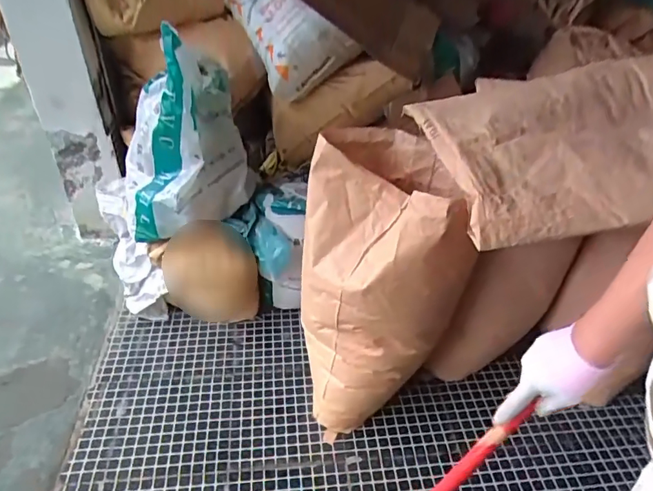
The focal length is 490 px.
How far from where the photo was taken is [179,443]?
4.220 ft

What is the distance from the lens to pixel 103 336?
1.522m

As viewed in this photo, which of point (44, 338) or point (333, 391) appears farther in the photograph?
point (44, 338)

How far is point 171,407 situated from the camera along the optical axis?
1368 mm

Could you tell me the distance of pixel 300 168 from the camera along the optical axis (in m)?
1.595

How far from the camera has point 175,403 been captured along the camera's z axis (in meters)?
1.379

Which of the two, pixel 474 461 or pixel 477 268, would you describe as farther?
pixel 477 268

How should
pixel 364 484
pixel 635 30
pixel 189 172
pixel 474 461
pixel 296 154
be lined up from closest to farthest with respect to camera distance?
pixel 474 461
pixel 364 484
pixel 189 172
pixel 296 154
pixel 635 30

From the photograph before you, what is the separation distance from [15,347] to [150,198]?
0.704m

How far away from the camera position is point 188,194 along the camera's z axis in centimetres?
136.3

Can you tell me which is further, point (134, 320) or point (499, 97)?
point (134, 320)

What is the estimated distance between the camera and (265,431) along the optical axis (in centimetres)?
131.7

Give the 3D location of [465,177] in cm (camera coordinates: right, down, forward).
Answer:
(29.8, -14.5, 106.1)

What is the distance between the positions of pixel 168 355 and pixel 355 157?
0.839 metres

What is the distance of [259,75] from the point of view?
5.247 feet

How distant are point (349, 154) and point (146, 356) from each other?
0.875 metres

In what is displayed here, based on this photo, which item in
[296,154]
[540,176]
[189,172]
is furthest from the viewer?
[296,154]

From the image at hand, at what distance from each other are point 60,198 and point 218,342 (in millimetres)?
1010

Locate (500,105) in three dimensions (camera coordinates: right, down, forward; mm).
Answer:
(420, -337, 1194)

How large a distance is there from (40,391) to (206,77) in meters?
1.012

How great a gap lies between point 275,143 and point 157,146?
0.483 metres

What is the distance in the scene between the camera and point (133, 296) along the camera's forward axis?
1.624 meters

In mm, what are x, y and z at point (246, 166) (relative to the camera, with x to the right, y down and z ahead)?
(-244, -242, 1513)
